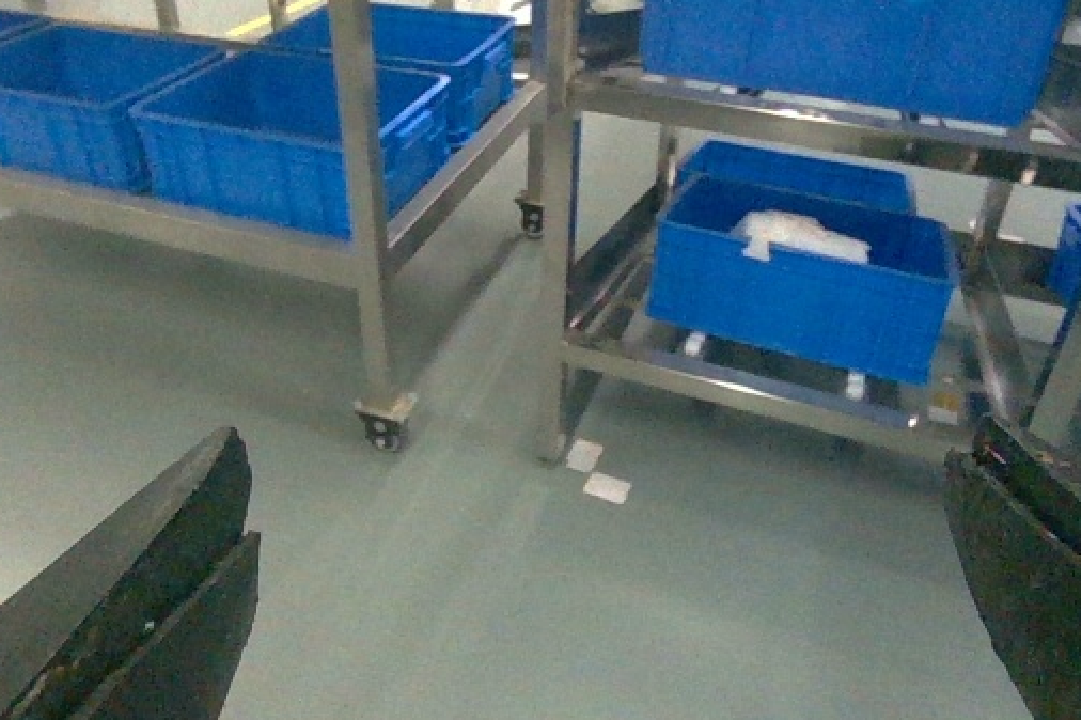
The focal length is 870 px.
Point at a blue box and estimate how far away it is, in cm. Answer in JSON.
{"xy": [849, 317], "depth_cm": 123.2}
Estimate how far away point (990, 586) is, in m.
0.095
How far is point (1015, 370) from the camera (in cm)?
137.4
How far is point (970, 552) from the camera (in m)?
0.100
